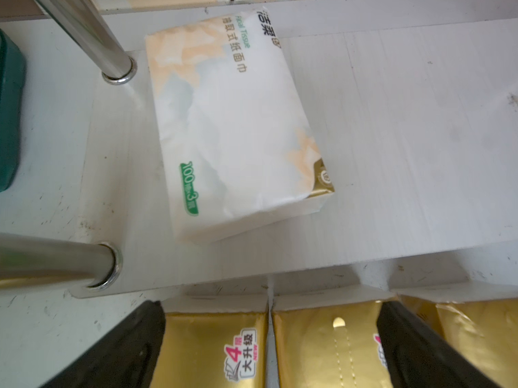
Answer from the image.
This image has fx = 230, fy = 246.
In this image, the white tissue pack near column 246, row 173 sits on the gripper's left.
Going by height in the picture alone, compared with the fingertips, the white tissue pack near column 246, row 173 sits higher.
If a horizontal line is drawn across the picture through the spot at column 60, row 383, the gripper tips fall above it.
